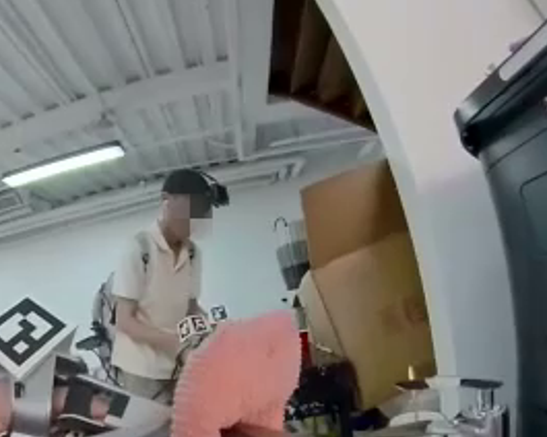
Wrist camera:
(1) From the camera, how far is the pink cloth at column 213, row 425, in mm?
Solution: 84
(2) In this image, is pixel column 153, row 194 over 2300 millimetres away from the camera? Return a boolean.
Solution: true
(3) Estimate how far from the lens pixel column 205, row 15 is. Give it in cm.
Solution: 195.4
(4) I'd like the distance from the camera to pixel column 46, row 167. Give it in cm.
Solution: 230.2
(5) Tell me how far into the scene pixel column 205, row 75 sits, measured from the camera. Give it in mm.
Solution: 2378
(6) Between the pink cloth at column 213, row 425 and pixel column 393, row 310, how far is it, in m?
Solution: 0.945
